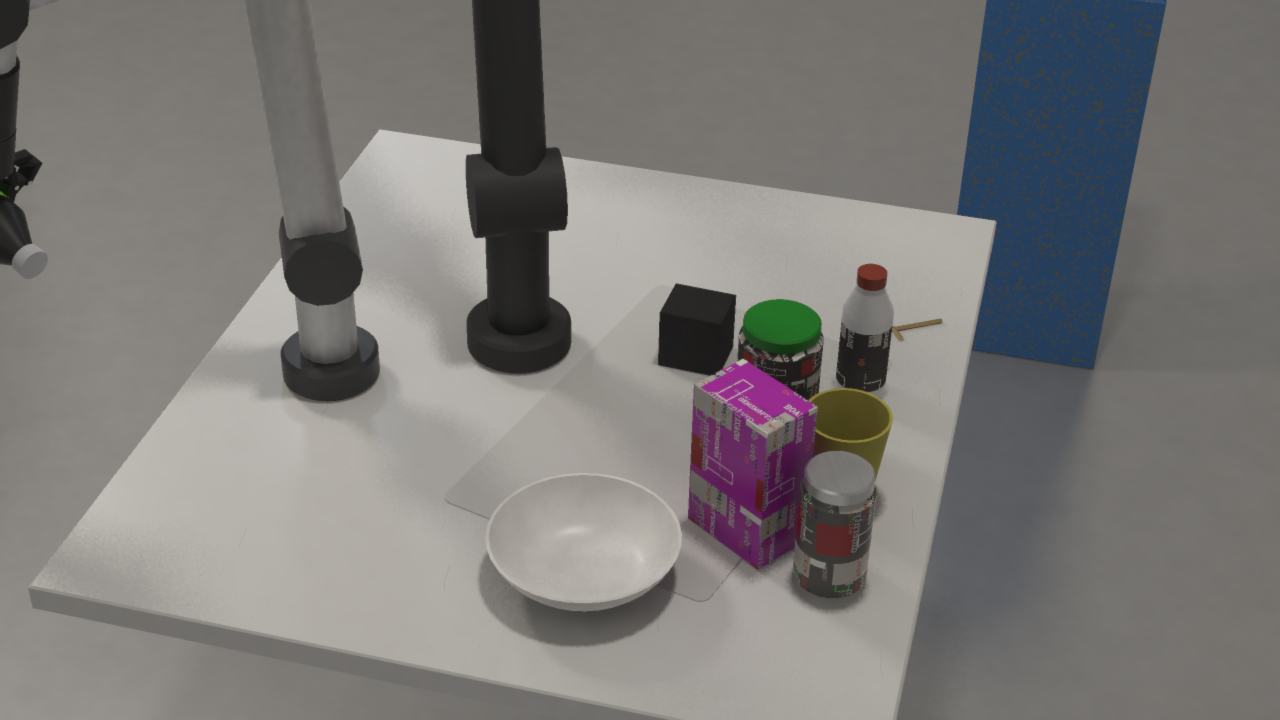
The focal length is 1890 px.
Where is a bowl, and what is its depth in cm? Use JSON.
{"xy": [583, 540], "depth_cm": 175.8}
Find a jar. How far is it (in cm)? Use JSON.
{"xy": [834, 524], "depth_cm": 165.1}
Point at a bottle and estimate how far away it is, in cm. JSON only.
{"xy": [866, 333], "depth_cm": 189.2}
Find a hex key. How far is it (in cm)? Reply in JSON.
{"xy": [912, 326], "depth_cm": 205.5}
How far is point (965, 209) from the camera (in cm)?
317.3
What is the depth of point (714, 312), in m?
1.952
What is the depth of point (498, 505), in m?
1.803
